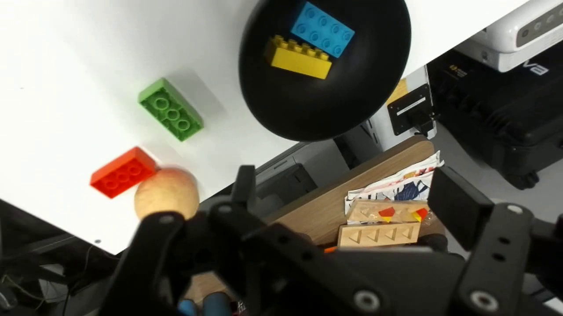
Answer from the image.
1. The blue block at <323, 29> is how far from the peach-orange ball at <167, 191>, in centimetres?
24.1 cm.
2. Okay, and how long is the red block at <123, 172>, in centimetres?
7.0 cm.
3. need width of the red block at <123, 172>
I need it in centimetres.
3.7 cm.
